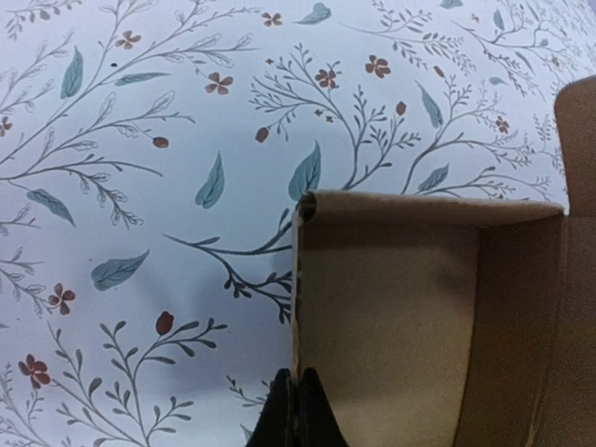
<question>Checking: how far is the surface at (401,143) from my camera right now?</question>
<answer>17cm.</answer>
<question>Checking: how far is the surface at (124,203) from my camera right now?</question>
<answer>13cm.</answer>
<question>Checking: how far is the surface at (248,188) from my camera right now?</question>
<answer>15cm.</answer>
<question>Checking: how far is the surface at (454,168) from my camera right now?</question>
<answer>17cm.</answer>
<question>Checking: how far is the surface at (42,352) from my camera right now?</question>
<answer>11cm.</answer>
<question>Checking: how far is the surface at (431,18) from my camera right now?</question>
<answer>19cm.</answer>
